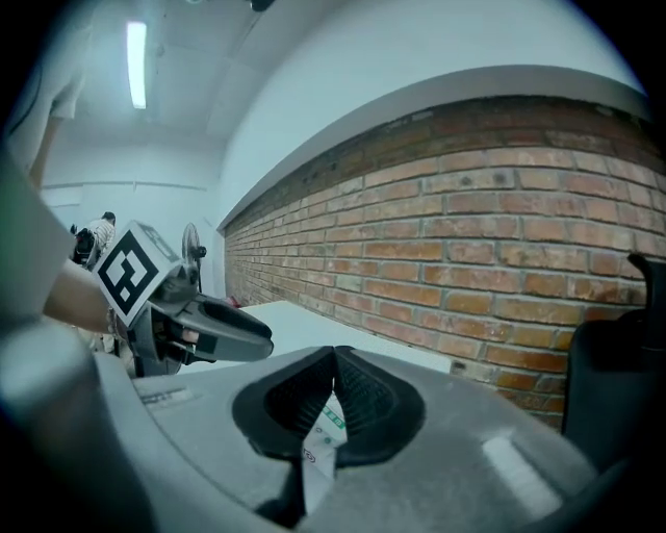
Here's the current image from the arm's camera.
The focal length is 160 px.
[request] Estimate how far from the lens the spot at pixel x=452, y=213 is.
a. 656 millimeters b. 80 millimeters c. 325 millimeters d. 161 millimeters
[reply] c. 325 millimeters
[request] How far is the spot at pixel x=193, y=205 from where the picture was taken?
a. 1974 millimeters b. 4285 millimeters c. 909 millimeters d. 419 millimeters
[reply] a. 1974 millimeters
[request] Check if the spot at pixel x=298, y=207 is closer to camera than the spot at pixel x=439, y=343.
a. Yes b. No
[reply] b. No
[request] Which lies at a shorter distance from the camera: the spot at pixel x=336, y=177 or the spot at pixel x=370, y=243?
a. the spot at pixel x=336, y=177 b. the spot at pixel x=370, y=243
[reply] b. the spot at pixel x=370, y=243
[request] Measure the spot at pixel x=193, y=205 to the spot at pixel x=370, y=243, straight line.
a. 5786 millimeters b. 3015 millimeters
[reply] b. 3015 millimeters
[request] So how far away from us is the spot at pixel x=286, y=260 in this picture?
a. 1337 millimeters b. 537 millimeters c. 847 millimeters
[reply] c. 847 millimeters
